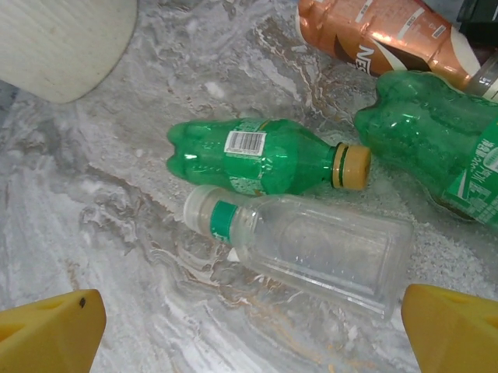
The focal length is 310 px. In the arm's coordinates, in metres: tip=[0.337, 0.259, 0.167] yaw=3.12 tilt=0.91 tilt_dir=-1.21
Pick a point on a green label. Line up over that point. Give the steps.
Green label: pixel (223, 211)
Spot straight below the gripper: (329, 303)
Offset right in the image ≈ -0.067 m
Offset up in the image ≈ 0.065 m
Image right, in the arm's axes = (cos(yaw), sin(yaw)) = (cos(3.12), sin(3.12)) = (-1.000, 0.022)
Image up, in the arm's axes = (-sin(yaw), cos(yaw)) = (-0.022, -1.000)
Move = offset right × image right + offset up × image up = -0.067 × (-1.000, 0.022) + 0.065 × (-0.022, -1.000) = (0.066, -0.066) m
New position = tip + move = (0.337, 0.259) + (0.066, -0.066) = (0.403, 0.193) m
Length of the move = √(0.066² + (-0.066)²) = 0.093 m
Lined up before moving (within 0.02 m)? 0.093 ≥ 0.02, so no
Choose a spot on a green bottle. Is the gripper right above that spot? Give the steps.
Green bottle: pixel (258, 157)
Spot straight below the gripper: (329, 303)
Offset right in the image ≈ -0.033 m
Offset up in the image ≈ 0.094 m
Image right, in the arm's axes = (cos(yaw), sin(yaw)) = (cos(3.12), sin(3.12)) = (-1.000, 0.022)
Image up, in the arm's axes = (-sin(yaw), cos(yaw)) = (-0.022, -1.000)
Move = offset right × image right + offset up × image up = -0.033 × (-1.000, 0.022) + 0.094 × (-0.022, -1.000) = (0.031, -0.095) m
New position = tip + move = (0.337, 0.259) + (0.031, -0.095) = (0.368, 0.164) m
Length of the move = √(0.031² + (-0.095)²) = 0.100 m
Lined up (within 0.02 m)? 0.100 ≥ 0.02, so no
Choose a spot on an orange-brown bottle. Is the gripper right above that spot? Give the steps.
Orange-brown bottle: pixel (381, 36)
Spot straight below the gripper: (329, 303)
Offset right in the image ≈ 0.058 m
Offset up in the image ≈ 0.166 m
Image right, in the arm's axes = (cos(yaw), sin(yaw)) = (cos(3.12), sin(3.12)) = (-1.000, 0.022)
Image up, in the arm's axes = (-sin(yaw), cos(yaw)) = (-0.022, -1.000)
Move = offset right × image right + offset up × image up = 0.058 × (-1.000, 0.022) + 0.166 × (-0.022, -1.000) = (-0.062, -0.165) m
New position = tip + move = (0.337, 0.259) + (-0.062, -0.165) = (0.275, 0.094) m
Length of the move = √((-0.062)² + (-0.165)²) = 0.176 m
Lined up (within 0.02 m)? 0.176 ≥ 0.02, so no
